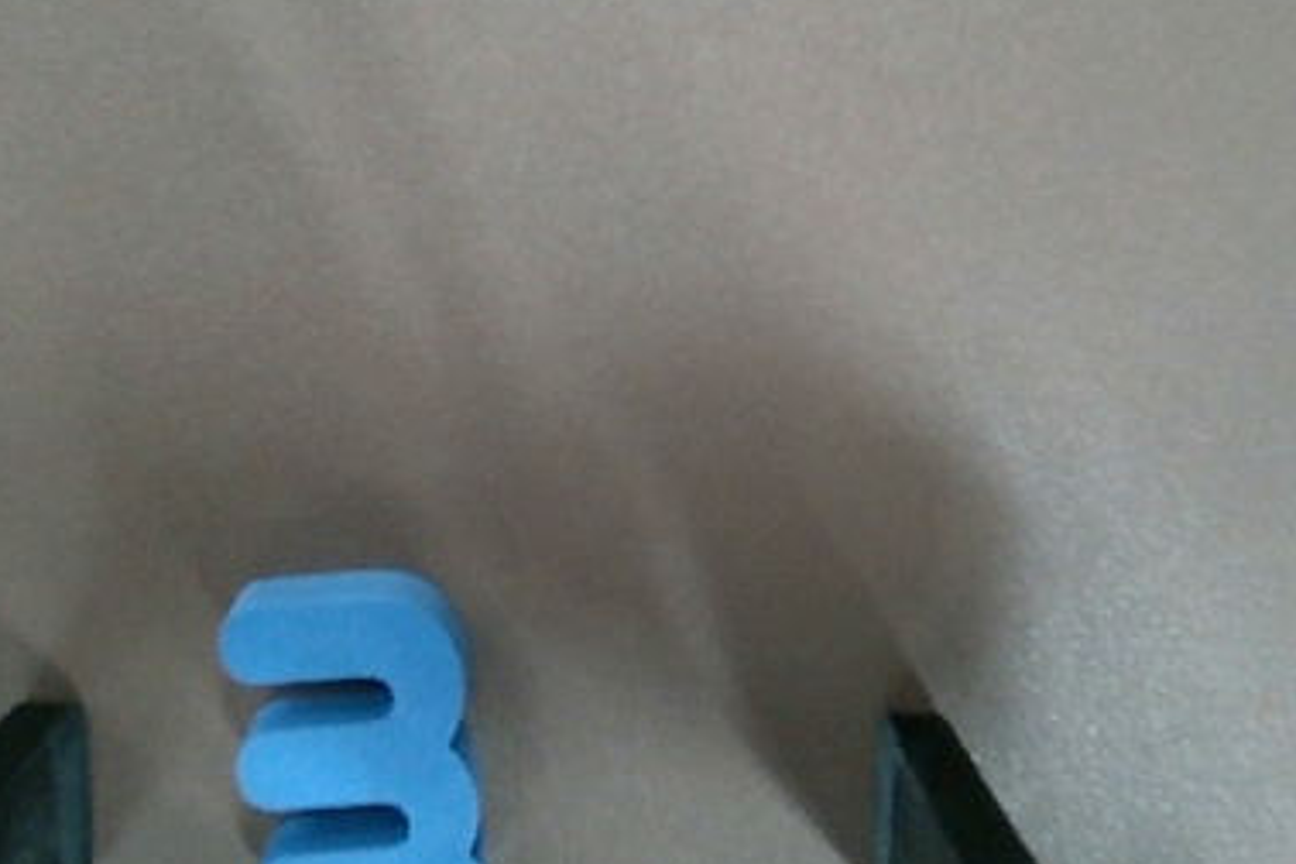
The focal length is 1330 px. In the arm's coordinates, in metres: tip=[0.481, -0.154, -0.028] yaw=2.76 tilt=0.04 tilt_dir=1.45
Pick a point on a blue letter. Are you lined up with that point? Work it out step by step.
Blue letter: at (358, 756)
Going straight down, the gripper lands at: (486, 771)
Error right in the picture ≈ -0.011 m
Error up in the picture ≈ 0.017 m
Picture right, in the arm's axes = (cos(yaw), sin(yaw)) = (cos(2.76), sin(2.76)) = (-0.928, 0.372)
Picture up, in the arm's axes = (-sin(yaw), cos(yaw)) = (-0.372, -0.928)
Move = error right × picture right + error up × picture up = -0.011 × (-0.928, 0.372) + 0.017 × (-0.372, -0.928) = (0.004, -0.020) m
Target = tip + move = (0.481, -0.154) + (0.004, -0.020) = (0.485, -0.174) m
Distance to move = √(0.004² + (-0.020)²) = 0.02040 m
Lined up (within 0.02 m)? 0.02040 ≥ 0.02, so no
